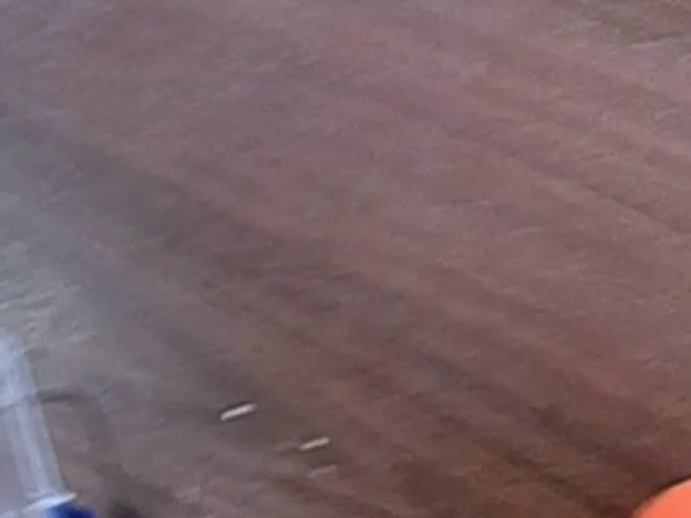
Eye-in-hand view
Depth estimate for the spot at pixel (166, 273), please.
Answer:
Roughly 242 millimeters.
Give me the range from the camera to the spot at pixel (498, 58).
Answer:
It's 261 millimeters away.
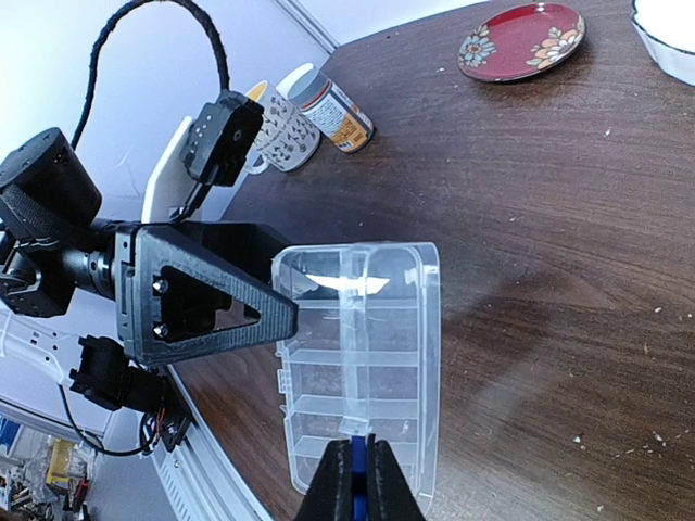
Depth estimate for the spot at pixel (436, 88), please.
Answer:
Roughly 412 millimeters.
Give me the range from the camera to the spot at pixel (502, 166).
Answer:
It's 295 millimeters away.
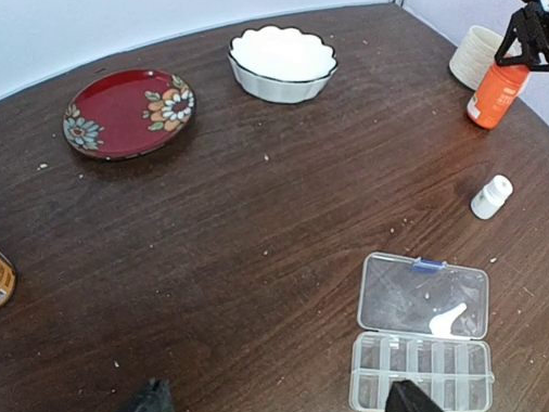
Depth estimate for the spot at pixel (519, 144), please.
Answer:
Roughly 473 millimeters.
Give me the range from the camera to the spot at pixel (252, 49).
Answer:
It's 471 millimeters away.
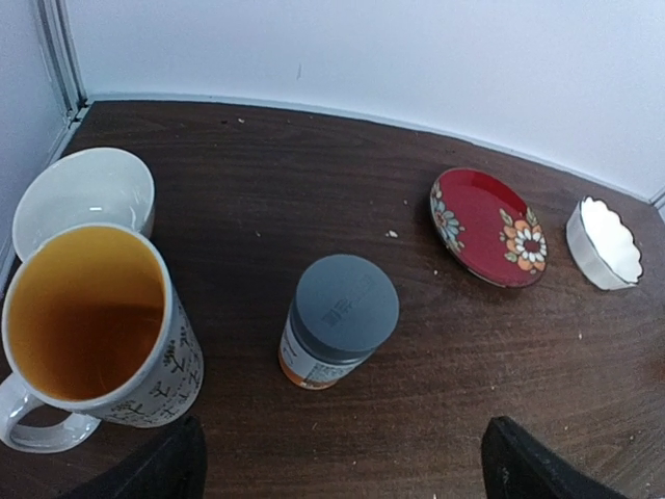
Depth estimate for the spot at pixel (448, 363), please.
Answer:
Roughly 281 millimeters.
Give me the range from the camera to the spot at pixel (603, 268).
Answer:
It's 351 millimeters away.
